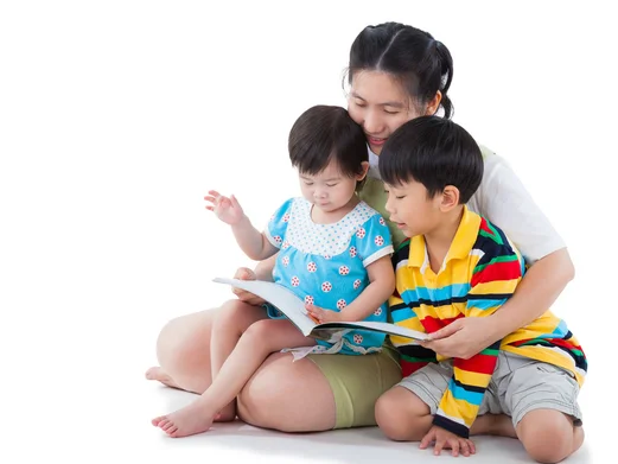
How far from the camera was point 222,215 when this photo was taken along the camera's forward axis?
332cm

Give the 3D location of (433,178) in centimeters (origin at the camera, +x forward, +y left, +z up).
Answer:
(296, -33, 14)

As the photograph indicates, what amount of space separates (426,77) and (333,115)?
0.30 meters

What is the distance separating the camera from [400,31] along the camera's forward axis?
322 centimetres

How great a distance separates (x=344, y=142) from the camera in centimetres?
310

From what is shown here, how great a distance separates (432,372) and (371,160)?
66 cm

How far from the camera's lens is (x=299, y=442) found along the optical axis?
3046 mm

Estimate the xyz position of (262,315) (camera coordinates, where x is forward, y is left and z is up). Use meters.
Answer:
(3.29, 0.14, -0.25)

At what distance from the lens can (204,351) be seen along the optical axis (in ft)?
11.3

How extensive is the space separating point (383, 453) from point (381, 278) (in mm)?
493

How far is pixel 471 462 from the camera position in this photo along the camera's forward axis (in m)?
2.89

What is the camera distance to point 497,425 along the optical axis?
3137 millimetres

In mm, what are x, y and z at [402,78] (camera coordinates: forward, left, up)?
(3168, -268, 438)

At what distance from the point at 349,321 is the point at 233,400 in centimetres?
43

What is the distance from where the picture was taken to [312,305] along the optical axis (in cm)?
305

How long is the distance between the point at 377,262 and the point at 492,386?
47cm

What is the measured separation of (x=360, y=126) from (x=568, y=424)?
3.31ft

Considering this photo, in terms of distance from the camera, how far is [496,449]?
119 inches
